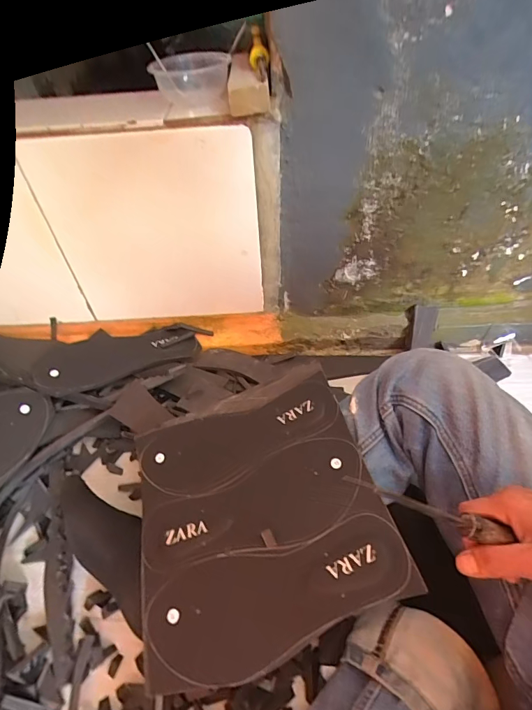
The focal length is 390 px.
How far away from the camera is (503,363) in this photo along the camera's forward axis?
0.660 metres

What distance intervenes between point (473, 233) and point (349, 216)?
0.193 metres

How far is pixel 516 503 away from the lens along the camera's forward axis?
0.309 metres

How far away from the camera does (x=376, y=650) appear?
372mm

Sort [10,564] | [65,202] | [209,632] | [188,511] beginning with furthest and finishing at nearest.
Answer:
[65,202]
[10,564]
[188,511]
[209,632]

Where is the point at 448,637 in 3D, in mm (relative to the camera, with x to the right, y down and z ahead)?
(170, 264, 367)

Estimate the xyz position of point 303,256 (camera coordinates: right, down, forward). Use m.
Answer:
(0.059, -0.156, 0.620)

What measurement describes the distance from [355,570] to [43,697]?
334 mm

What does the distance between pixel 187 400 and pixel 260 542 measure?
258 millimetres

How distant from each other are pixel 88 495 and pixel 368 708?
1.183ft

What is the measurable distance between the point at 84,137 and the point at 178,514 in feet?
1.506

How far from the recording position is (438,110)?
479mm

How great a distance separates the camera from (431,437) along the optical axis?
411 mm

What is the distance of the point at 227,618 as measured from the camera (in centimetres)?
36.2

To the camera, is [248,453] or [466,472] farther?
[248,453]

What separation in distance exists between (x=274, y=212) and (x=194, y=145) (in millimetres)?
138

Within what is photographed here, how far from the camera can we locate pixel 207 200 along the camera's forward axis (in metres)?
0.545

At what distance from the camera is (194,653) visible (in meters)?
0.347

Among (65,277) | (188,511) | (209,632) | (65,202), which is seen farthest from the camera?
(65,277)

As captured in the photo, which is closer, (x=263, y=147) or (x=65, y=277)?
(x=263, y=147)

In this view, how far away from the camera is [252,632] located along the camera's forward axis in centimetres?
35.0

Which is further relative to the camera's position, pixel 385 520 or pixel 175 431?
pixel 175 431

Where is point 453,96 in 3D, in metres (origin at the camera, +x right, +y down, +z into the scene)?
(0.220, -0.303, 0.461)
